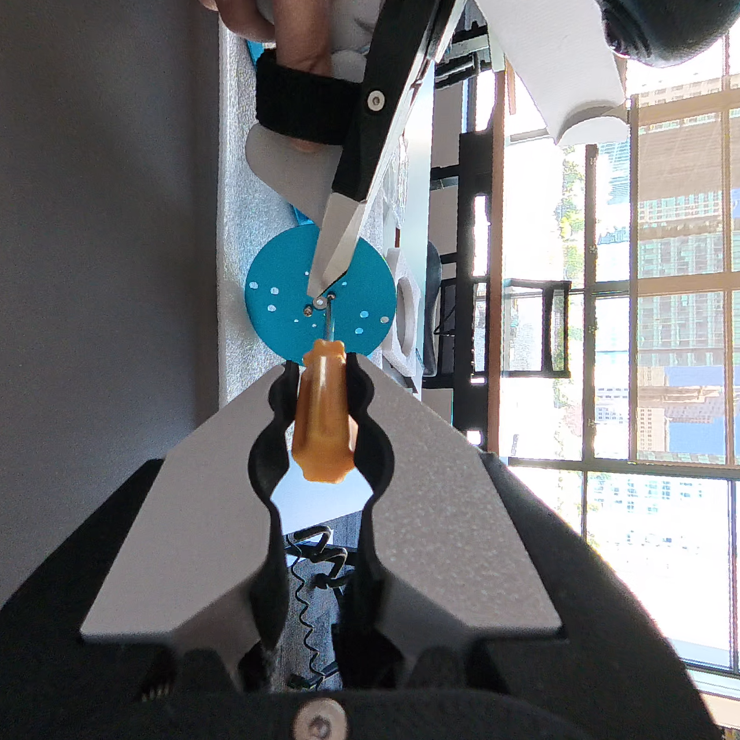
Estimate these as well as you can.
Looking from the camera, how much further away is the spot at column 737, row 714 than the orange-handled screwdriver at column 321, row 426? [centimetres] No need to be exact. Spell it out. two hundred thirty-one centimetres
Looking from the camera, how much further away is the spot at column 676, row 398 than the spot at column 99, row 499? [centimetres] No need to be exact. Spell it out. three hundred eight centimetres
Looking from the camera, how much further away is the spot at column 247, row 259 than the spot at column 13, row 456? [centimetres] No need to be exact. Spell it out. twelve centimetres
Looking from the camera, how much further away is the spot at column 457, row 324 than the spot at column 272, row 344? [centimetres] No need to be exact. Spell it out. one hundred twenty-three centimetres
